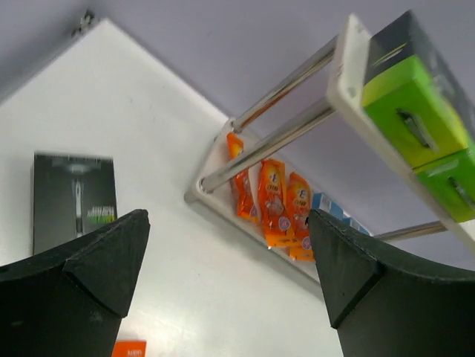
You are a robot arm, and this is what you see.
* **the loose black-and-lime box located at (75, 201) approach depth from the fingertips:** 12.8 cm.
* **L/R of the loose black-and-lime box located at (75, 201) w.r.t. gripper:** Left.
